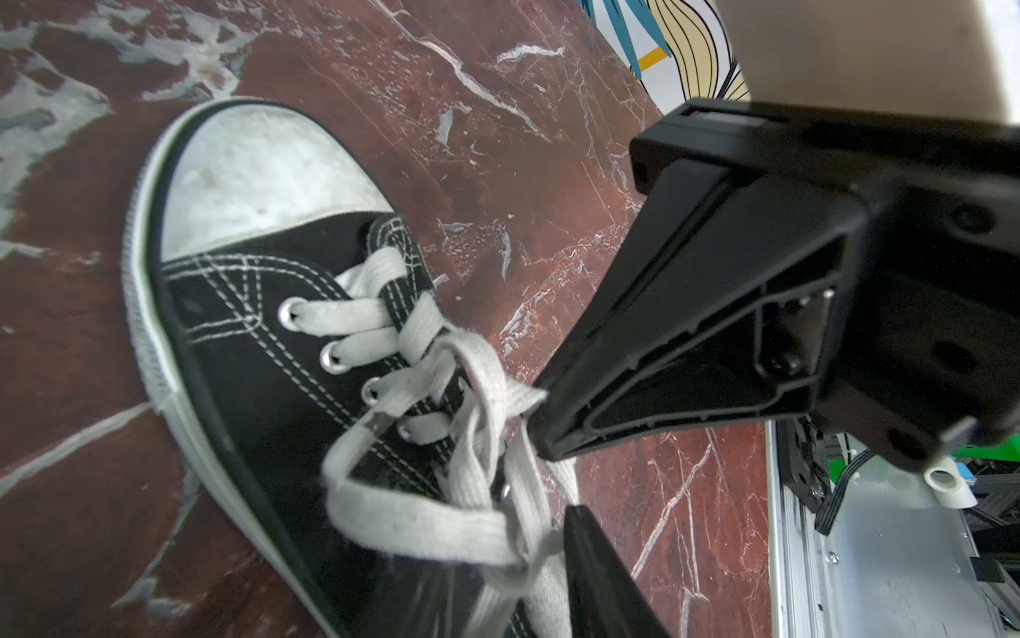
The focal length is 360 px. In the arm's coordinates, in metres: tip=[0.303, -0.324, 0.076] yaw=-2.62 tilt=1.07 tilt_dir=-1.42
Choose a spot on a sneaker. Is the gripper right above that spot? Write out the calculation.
Sneaker: at (334, 406)
Going straight down, the gripper lands at: (508, 519)
Offset right in the image ~ -0.044 m
Offset up in the image ~ 0.029 m
Image right, in the arm's axes = (cos(yaw), sin(yaw)) = (cos(-2.62), sin(-2.62)) = (-0.867, -0.498)
Image up, in the arm's axes = (-sin(yaw), cos(yaw)) = (0.498, -0.867)
Move = offset right * image right + offset up * image up = -0.044 * (-0.867, -0.498) + 0.029 * (0.498, -0.867) = (0.053, -0.003) m
Goal = tip + move = (0.303, -0.324) + (0.053, -0.003) = (0.356, -0.327) m
Distance to move = sqrt(0.053**2 + (-0.003)**2) = 0.053 m
Lined up (within 0.02 m)? 0.053 >= 0.02, so no
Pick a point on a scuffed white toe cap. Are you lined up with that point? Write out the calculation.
Scuffed white toe cap: at (263, 174)
Going straight down, the gripper lands at: (508, 519)
Offset right in the image ~ -0.080 m
Offset up in the image ~ 0.089 m
Image right, in the arm's axes = (cos(yaw), sin(yaw)) = (cos(-2.62), sin(-2.62)) = (-0.867, -0.498)
Image up, in the arm's axes = (-sin(yaw), cos(yaw)) = (0.498, -0.867)
Move = offset right * image right + offset up * image up = -0.080 * (-0.867, -0.498) + 0.089 * (0.498, -0.867) = (0.114, -0.037) m
Goal = tip + move = (0.303, -0.324) + (0.114, -0.037) = (0.417, -0.361) m
Distance to move = sqrt(0.114**2 + (-0.037)**2) = 0.120 m
Lined up (within 0.02 m)? 0.120 >= 0.02, so no
